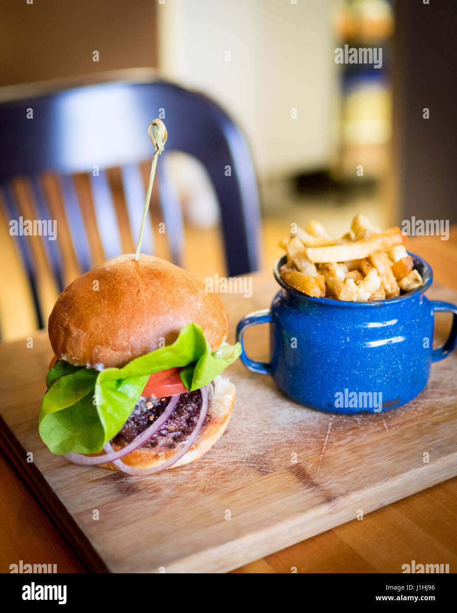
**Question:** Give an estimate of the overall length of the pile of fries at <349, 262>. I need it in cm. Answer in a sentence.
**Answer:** In the real world, the longest dimension of the pile of fries at <349, 262> is about 8.0 cm.

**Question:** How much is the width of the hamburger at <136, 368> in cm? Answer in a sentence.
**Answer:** To fit around the hamburger at <136, 368>, the fingers should spread 10.2 cm.

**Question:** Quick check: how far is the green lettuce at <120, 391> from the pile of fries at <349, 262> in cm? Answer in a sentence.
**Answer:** As the crow flies, the green lettuce at <120, 391> to the pile of fries at <349, 262> is 16.5 cm.

